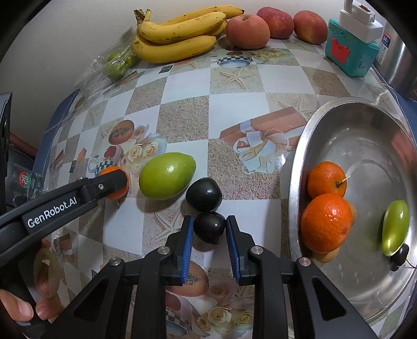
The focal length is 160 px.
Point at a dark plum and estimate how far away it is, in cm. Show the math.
Pixel: (209, 226)
Edges: (202, 241), (215, 211)
Apparent span = √((215 - 202)² + (241 - 211)²) = 33 px
Physical span ≈ 2.6 cm
Distance from the camera = focal length × physical span / apparent span = 160 × 2.6 / 33 = 12.6 cm
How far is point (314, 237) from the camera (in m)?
0.076
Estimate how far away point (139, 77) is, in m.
0.234
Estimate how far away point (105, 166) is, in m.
0.191
